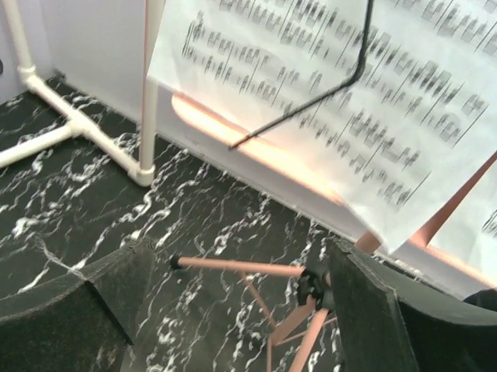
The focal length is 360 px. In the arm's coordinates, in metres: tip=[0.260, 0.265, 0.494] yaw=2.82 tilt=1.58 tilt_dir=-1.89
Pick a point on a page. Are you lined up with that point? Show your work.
Page: at (470, 58)
Going straight down, the gripper lands: below the picture
Error right in the picture ≈ 0.099 m
Error up in the picture ≈ 0.080 m
Picture right, in the arm's axes = (cos(yaw), sin(yaw)) = (cos(2.82), sin(2.82)) = (-0.949, 0.316)
Picture up, in the arm's axes = (-sin(yaw), cos(yaw)) = (-0.316, -0.949)
Move = error right × picture right + error up × picture up = 0.099 × (-0.949, 0.316) + 0.080 × (-0.316, -0.949) = (-0.119, -0.045) m
Target = tip + move = (0.260, 0.265) + (-0.119, -0.045) = (0.141, 0.220) m
Length of the move = √((-0.119)² + (-0.045)²) = 0.127 m
Lined up (within 0.02 m)? 0.127 ≥ 0.02, so no
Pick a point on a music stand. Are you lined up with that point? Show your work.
Music stand: at (316, 303)
Going straight down, the gripper lands: below the picture
Error right in the picture ≈ 0.145 m
Error up in the picture ≈ 0.101 m
Picture right, in the arm's axes = (cos(yaw), sin(yaw)) = (cos(2.82), sin(2.82)) = (-0.949, 0.316)
Picture up, in the arm's axes = (-sin(yaw), cos(yaw)) = (-0.316, -0.949)
Move = error right × picture right + error up × picture up = 0.145 × (-0.949, 0.316) + 0.101 × (-0.316, -0.949) = (-0.170, -0.050) m
Target = tip + move = (0.260, 0.265) + (-0.170, -0.050) = (0.090, 0.215) m
Length of the move = √((-0.170)² + (-0.050)²) = 0.177 m
Lined up (within 0.02 m)? 0.177 ≥ 0.02, so no
